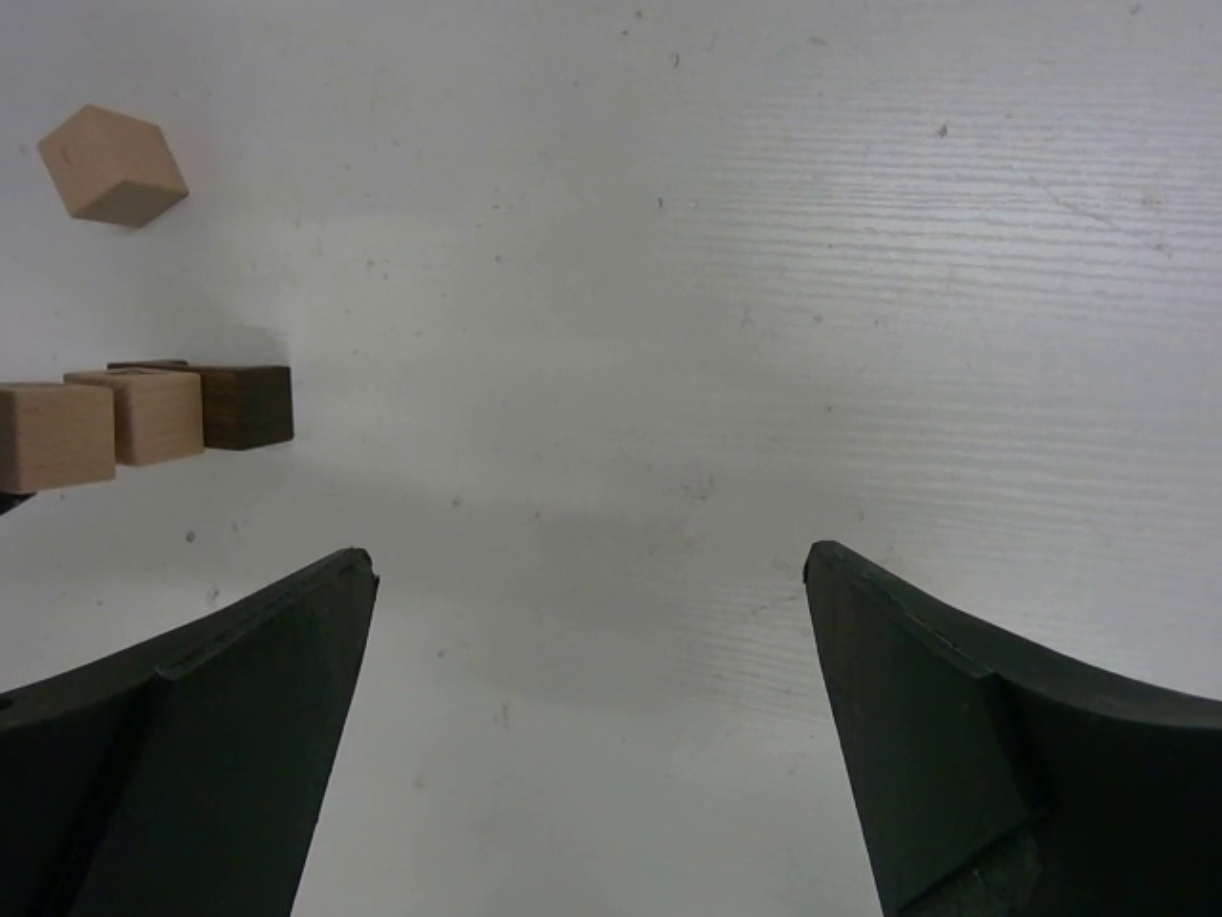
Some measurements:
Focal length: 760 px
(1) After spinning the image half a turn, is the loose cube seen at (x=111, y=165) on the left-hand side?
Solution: No
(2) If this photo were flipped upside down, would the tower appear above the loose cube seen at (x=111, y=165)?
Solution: Yes
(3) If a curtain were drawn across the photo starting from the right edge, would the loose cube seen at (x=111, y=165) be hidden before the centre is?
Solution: No
